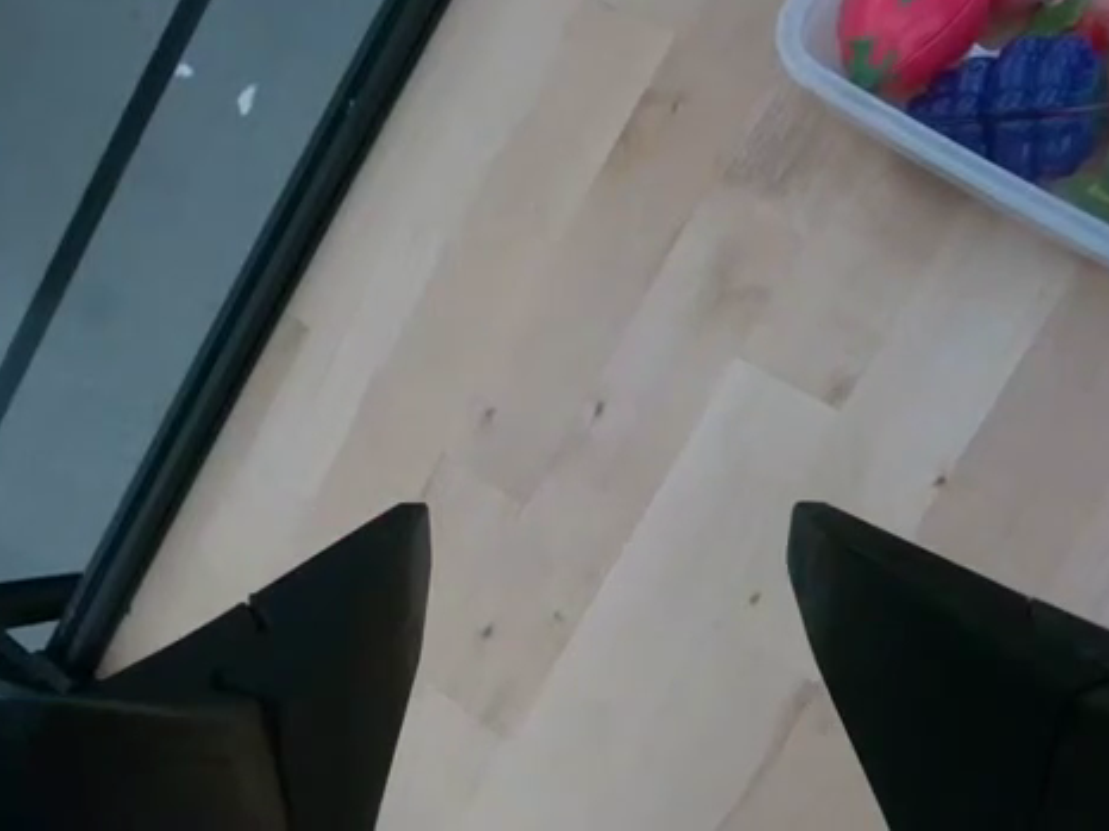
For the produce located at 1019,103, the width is 2.0 in.
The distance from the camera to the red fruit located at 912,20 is 10.6 in.
